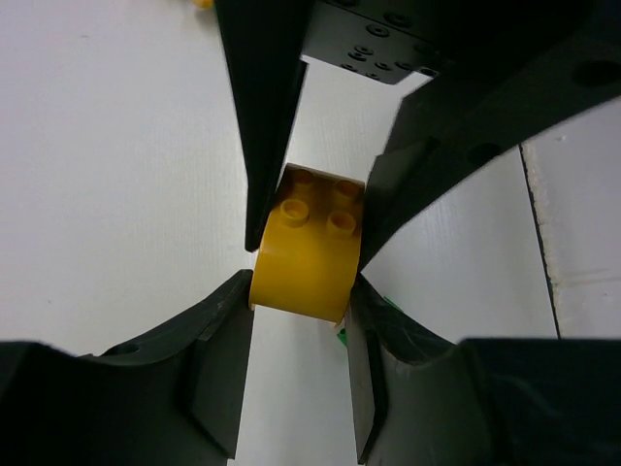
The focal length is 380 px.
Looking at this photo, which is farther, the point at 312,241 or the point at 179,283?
the point at 179,283

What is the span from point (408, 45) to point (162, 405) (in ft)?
0.363

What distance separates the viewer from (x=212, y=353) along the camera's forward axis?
0.280 ft

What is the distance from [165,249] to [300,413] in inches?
8.26

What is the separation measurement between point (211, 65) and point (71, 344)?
0.325 meters

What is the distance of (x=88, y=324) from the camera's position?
368 mm

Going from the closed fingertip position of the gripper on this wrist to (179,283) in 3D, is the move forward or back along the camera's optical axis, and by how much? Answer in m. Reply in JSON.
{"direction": "forward", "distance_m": 0.230}

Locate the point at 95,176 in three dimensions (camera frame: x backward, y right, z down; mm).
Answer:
(-394, -228, -65)

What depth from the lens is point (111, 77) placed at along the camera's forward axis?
41.3 cm

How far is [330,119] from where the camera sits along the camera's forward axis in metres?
0.418

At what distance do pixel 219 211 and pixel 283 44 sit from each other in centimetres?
32.6

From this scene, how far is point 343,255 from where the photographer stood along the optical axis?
122mm

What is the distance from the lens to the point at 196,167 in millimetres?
401

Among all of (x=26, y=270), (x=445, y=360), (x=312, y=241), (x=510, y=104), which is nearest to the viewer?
(x=445, y=360)

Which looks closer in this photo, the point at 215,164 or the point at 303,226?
the point at 303,226

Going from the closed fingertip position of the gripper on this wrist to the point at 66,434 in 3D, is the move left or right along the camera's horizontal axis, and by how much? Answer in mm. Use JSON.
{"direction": "left", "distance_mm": 22}

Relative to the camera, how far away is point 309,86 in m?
0.424

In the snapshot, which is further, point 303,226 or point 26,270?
point 26,270

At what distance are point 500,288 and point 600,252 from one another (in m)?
0.119

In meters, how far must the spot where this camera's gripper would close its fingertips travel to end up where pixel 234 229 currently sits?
0.255

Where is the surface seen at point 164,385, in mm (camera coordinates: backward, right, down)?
(-60, -24, 24)

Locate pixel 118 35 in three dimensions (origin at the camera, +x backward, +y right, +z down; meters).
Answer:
(-0.422, -0.219, -0.228)

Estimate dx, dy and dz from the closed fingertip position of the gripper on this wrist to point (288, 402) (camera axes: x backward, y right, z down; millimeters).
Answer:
(-217, -18, 143)

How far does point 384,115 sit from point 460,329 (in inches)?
9.63

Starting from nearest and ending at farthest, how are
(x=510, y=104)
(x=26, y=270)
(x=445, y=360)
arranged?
1. (x=445, y=360)
2. (x=510, y=104)
3. (x=26, y=270)

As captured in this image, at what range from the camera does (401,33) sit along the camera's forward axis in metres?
0.105

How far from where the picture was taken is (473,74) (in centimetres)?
9.5
